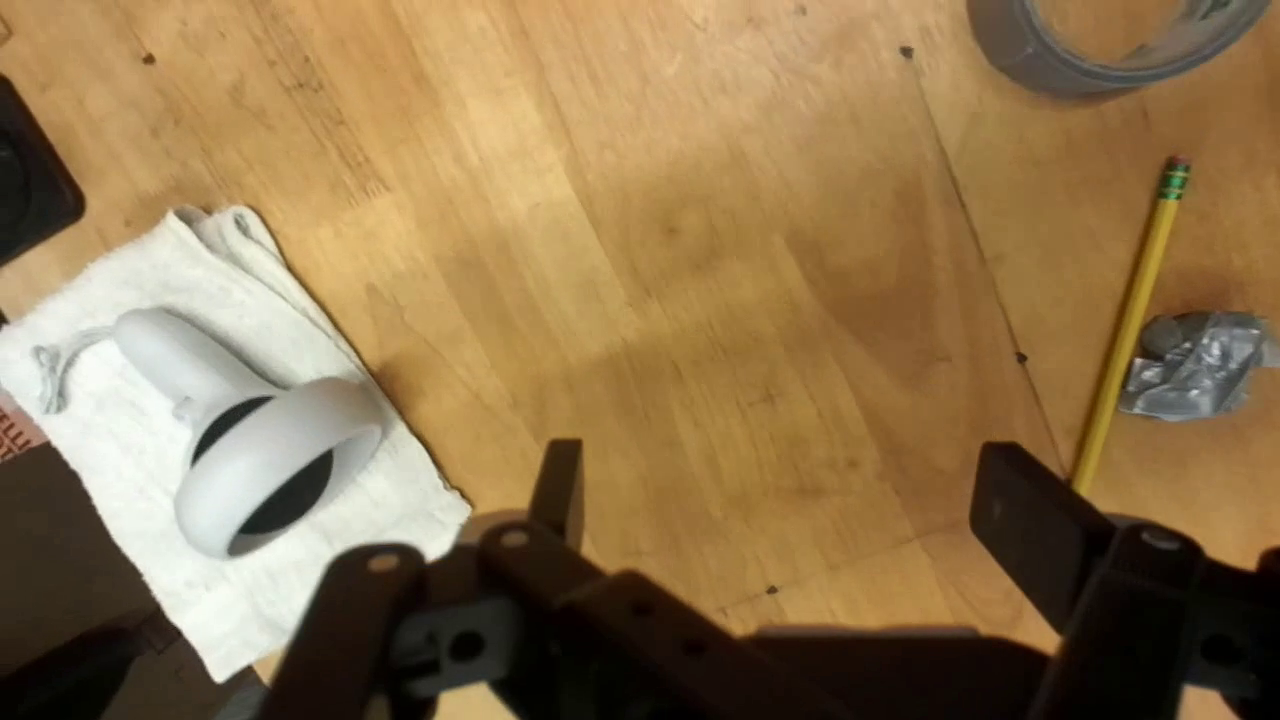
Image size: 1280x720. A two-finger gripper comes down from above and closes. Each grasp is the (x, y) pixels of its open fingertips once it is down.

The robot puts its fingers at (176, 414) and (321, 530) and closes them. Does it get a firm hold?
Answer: Yes

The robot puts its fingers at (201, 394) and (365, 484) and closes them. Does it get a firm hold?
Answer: Yes

